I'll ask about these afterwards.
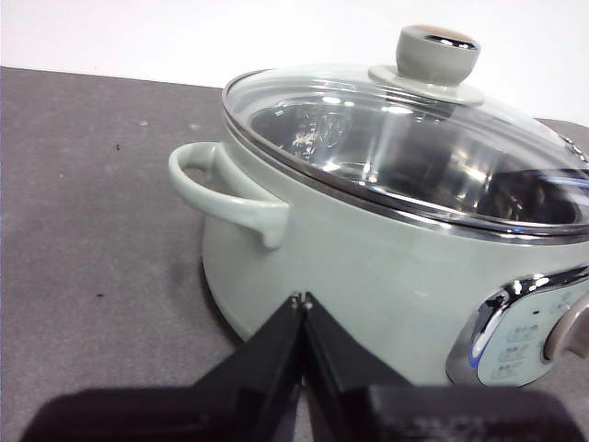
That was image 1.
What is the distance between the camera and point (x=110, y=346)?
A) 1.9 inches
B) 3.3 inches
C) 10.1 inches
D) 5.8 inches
C

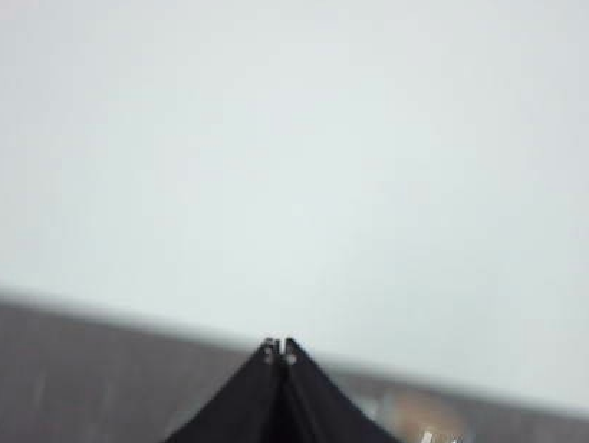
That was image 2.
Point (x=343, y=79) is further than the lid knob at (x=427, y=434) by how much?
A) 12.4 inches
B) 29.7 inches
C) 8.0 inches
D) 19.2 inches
D

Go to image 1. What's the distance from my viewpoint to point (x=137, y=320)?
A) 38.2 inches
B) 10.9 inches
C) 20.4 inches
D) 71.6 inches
B

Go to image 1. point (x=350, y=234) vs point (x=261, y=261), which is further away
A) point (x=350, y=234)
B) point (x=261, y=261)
B

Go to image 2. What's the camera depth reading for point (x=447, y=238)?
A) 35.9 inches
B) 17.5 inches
A

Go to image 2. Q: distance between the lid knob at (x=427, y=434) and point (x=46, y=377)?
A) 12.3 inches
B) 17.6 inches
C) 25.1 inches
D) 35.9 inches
B

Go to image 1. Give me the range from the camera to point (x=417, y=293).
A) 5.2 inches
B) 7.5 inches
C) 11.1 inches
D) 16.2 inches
B

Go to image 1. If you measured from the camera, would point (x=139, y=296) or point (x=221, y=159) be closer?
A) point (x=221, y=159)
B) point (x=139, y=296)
A

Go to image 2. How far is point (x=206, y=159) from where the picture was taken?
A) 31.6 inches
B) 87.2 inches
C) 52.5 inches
A

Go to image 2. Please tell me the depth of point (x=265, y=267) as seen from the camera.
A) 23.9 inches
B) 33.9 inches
B

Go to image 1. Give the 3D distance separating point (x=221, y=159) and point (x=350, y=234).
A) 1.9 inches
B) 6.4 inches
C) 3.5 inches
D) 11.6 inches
C

